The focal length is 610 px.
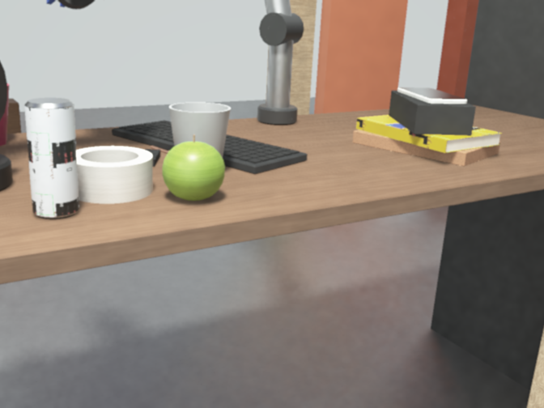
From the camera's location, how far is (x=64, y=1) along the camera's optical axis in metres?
0.991

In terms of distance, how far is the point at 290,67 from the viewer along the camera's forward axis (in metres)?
1.298

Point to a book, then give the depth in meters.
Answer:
(427,140), 1.051 meters

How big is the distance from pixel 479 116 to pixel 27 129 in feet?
3.871

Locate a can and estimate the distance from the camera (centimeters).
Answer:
[52, 157], 67.6 centimeters

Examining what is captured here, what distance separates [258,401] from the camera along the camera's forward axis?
5.104ft

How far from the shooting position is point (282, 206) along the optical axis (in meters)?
0.793

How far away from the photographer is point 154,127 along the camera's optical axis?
1146 millimetres

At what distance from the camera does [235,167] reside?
3.117ft

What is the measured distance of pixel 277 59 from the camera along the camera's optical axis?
128.2 cm

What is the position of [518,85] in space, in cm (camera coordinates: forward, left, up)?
(159.0, -62.6, 30.2)

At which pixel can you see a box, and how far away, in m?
(431, 116), 1.047 m

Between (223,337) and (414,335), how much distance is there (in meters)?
0.591

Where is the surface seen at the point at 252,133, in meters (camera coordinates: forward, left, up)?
(1.214, 0.039, 0.138)

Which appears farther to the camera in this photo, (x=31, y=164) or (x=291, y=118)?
(x=291, y=118)

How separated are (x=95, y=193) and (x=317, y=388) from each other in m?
1.053

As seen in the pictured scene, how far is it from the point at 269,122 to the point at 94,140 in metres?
0.384

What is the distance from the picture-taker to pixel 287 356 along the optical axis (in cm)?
176.3

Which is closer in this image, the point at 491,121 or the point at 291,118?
the point at 291,118

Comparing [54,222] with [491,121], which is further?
[491,121]

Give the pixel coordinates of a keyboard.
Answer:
(234, 150)
